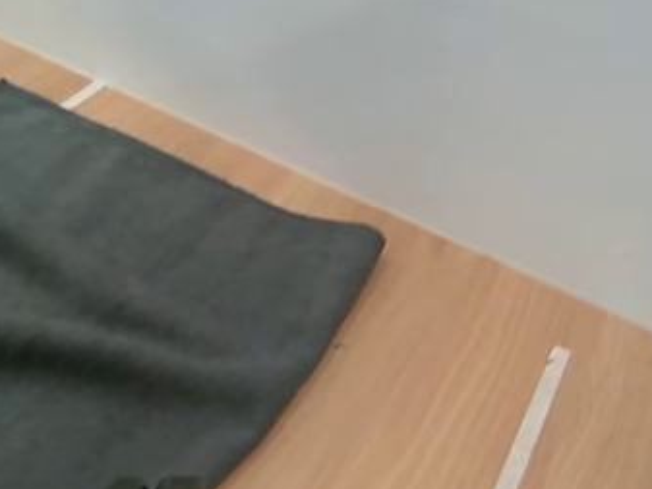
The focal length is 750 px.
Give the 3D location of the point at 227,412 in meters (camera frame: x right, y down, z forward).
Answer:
(-0.059, 0.100, 0.437)

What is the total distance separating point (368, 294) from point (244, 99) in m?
0.197

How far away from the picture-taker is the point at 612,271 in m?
0.550

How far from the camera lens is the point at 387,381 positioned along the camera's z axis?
1.581 ft

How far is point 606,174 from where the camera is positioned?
0.512 meters

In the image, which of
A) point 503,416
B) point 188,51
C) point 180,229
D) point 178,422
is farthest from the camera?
point 188,51

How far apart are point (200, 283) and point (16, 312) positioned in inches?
4.84

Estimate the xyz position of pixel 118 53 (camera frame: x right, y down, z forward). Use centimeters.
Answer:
(-18.0, -16.6, 64.9)

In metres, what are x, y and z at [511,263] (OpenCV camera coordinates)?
(0.139, 0.016, 0.585)

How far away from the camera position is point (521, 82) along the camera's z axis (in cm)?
50.4

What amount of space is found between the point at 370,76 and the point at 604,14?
158 millimetres

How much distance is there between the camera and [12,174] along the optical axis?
0.559 meters

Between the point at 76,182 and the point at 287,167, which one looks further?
the point at 287,167

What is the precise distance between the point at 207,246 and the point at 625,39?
0.960 ft

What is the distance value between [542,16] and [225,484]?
33.3 centimetres

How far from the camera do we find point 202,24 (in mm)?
591

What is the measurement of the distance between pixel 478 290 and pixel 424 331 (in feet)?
0.209

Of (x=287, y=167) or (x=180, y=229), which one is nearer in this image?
(x=180, y=229)

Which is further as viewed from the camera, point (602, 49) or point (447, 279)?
point (447, 279)

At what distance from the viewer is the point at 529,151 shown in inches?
20.78

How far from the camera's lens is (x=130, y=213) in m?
0.550

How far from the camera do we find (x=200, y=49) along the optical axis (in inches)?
23.86

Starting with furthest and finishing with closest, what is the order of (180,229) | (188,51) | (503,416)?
(188,51)
(180,229)
(503,416)
